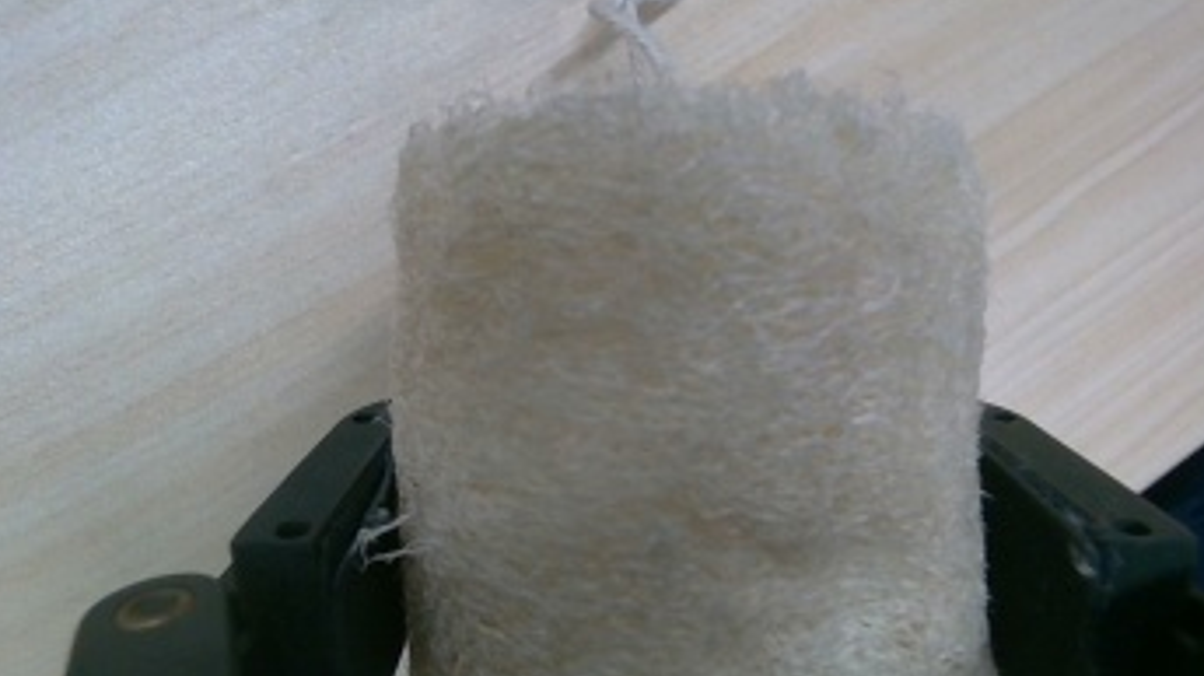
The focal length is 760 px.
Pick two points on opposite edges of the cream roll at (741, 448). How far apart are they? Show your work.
Physical span ≈ 5.4 cm
Opposite edges: (399, 464), (973, 438)
Span in pixels = √((973 − 399)² + (464 − 438)²) = 575 px
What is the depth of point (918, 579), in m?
0.068
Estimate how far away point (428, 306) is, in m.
0.069
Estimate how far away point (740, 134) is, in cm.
6.2
